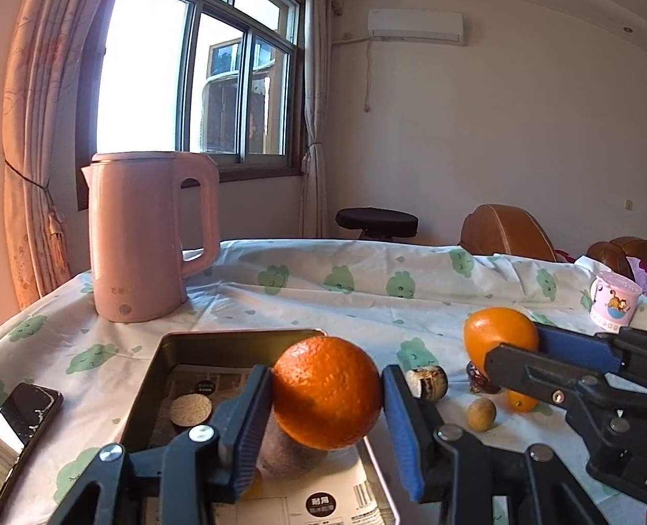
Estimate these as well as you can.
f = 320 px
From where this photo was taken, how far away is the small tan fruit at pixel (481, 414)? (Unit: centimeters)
Roughly 20.7 cm.
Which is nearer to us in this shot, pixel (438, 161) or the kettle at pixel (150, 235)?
The kettle at pixel (150, 235) is nearer.
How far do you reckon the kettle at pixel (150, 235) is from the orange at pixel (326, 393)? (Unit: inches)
Approximately 13.2 in.
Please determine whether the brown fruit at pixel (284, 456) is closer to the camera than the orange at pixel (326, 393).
No
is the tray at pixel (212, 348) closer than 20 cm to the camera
No
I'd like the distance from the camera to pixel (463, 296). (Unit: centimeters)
Its depth is about 45.3 cm.
